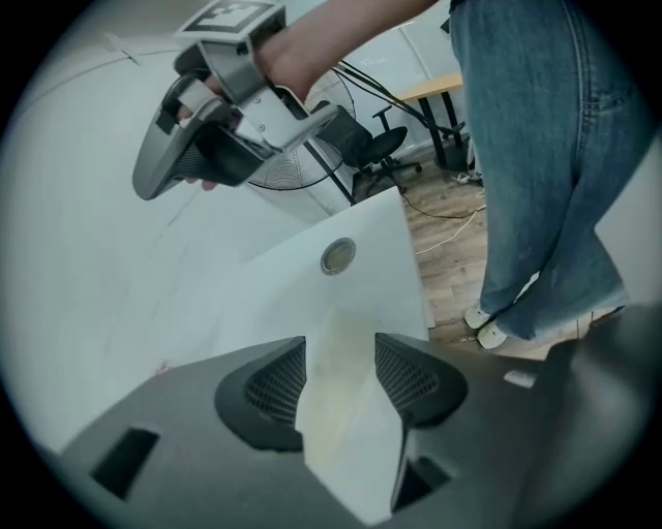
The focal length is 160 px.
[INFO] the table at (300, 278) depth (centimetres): 27.6
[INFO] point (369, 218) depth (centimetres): 24.3
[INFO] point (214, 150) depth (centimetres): 10.3
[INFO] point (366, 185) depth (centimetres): 193.2
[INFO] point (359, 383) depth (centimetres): 12.4
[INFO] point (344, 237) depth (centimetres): 26.1
